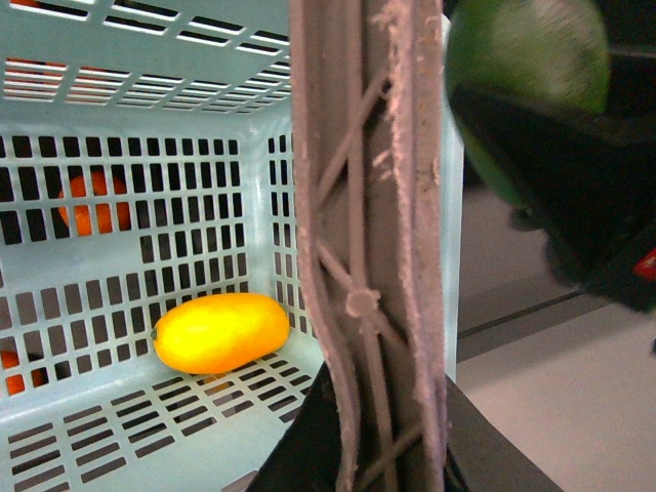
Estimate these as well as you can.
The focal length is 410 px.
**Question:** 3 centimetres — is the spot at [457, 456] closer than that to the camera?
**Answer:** No.

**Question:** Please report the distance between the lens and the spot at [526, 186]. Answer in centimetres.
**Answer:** About 13.5 centimetres.

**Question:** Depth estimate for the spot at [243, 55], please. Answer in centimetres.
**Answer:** About 20.9 centimetres.

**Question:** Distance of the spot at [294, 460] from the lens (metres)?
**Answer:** About 0.063 metres.

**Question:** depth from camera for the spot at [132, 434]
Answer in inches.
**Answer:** About 10.7 inches.

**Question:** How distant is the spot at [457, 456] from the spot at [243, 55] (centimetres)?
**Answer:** About 20.6 centimetres.

